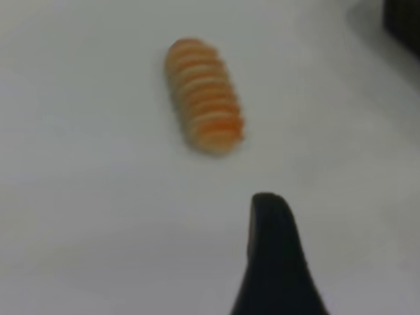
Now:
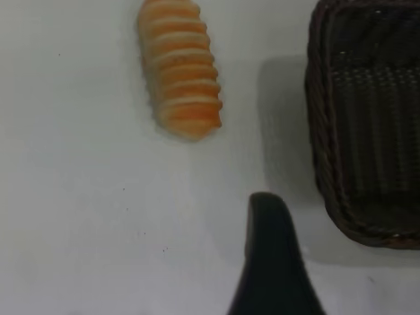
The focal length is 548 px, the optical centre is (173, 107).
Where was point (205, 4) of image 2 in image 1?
[222, 50]
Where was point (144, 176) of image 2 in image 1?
[179, 187]
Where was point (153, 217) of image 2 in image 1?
[190, 220]
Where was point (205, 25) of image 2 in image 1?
[222, 62]
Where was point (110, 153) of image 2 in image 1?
[149, 171]
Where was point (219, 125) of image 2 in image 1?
[243, 138]
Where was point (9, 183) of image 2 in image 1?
[63, 199]
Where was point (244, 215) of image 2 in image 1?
on the gripper
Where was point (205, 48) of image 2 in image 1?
[224, 77]
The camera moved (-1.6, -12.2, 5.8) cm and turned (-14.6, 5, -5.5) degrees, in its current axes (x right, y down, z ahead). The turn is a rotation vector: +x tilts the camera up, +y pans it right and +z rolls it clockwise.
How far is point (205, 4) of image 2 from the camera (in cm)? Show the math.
Match in image 1: (222, 50)
Lens distortion: small
With the camera's turn undone = (222, 50) rotated by (14.6, -5, 5.5) degrees = (188, -94)
Parallax in y = -94 - 4 = -98 px
Pixels from centre = -94 - 107 = -201 px
Depth = (focal length × move down - pixels from centre × move ahead) / parallax = (548 × (-12.2) - (-201) × 5.8) / (-98) = (-6685.6 - (-1165.8)) / (-98) = -5519.8 / (-98) = 56.3 cm
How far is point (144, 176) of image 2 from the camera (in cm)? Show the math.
Match in image 1: (179, 187)
Lens distortion: small
With the camera's turn undone = (179, 187) rotated by (14.6, -5, 5.5) degrees = (130, 45)
Parallax in y = 45 - 176 = -131 px
Pixels from centre = 45 - 107 = -62 px
Depth = (focal length × move down - pixels from centre × move ahead) / parallax = (548 × (-12.2) - (-62) × 5.8) / (-131) = (-6685.6 - (-359.6)) / (-131) = -6326 / (-131) = 48.3 cm
